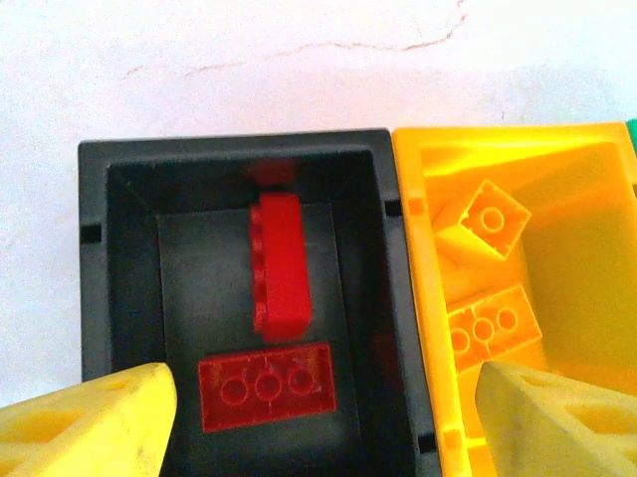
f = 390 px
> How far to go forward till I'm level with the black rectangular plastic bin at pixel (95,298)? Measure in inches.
1.6
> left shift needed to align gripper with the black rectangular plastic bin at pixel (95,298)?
Yep
